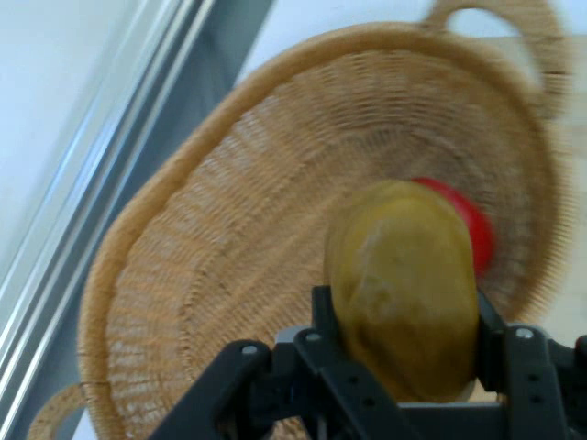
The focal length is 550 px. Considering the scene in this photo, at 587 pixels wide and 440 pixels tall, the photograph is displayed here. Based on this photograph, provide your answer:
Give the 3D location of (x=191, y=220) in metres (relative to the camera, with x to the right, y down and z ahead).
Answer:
(-0.085, 0.001, 0.457)

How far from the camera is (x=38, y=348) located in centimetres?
60.8

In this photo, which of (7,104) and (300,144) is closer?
(300,144)

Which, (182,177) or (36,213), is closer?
(182,177)

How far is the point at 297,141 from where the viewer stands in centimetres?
45.3

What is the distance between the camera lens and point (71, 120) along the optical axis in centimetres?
61.4

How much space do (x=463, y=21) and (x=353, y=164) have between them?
14.1 cm

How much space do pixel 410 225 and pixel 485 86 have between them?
0.243 m

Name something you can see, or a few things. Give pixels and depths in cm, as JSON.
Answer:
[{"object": "yellow-brown potato", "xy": [404, 284], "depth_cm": 15.0}]

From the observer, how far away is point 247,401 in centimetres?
12.6

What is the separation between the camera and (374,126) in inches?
17.17

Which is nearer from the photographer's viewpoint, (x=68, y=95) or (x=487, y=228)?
(x=487, y=228)

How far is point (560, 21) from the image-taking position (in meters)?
0.288

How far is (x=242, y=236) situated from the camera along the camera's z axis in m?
0.459

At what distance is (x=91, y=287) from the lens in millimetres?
424

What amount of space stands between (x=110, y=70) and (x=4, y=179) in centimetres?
16.9

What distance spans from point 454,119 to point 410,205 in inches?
10.57

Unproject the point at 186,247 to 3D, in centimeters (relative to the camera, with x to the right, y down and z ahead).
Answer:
(-9.0, 2.3, 46.3)
